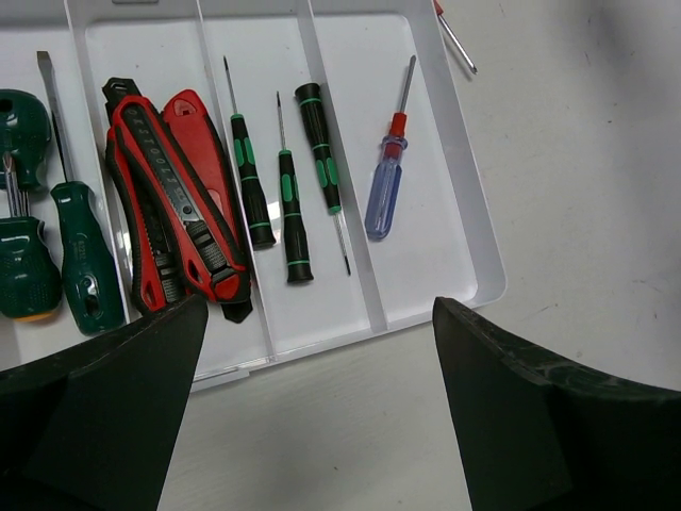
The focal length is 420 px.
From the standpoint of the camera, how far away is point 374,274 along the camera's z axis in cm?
30.9

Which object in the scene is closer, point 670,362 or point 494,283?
point 494,283

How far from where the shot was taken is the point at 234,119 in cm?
30.2

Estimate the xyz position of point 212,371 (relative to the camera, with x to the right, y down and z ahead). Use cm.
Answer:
(-8.2, 7.6, 28.3)

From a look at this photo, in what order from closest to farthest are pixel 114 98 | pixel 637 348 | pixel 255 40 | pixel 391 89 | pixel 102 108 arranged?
1. pixel 114 98
2. pixel 102 108
3. pixel 255 40
4. pixel 391 89
5. pixel 637 348

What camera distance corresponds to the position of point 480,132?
373 mm

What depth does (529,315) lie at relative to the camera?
360mm

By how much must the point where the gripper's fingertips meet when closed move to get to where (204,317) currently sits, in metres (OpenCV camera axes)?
(-0.042, 0.005, 0.005)

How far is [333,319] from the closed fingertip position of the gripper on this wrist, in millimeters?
165

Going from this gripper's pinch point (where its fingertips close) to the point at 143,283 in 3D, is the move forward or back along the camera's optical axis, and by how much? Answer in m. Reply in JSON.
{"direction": "forward", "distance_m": 0.108}

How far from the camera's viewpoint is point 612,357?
378 millimetres

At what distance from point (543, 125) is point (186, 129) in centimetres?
32.1

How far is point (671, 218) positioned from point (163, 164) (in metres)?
0.479

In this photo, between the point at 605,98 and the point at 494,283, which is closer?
the point at 494,283

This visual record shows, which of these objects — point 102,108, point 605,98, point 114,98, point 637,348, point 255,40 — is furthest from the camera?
point 605,98

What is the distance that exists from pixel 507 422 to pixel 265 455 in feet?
0.792

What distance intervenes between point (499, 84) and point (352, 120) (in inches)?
6.11

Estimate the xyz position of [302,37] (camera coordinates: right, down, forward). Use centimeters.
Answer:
(-2.4, -17.7, 33.2)

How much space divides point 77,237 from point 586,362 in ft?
1.358

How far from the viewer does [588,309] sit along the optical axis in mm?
378

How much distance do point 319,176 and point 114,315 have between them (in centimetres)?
16.9

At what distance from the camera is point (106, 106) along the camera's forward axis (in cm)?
27.0

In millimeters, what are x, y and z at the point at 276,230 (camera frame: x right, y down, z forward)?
(-41, -21, 308)

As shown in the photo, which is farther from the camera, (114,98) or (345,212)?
(345,212)

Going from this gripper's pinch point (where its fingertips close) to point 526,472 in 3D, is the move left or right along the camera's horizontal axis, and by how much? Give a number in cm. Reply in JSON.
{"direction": "right", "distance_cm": 4.2}

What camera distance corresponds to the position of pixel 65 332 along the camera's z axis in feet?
0.867

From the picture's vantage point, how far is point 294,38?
333 millimetres
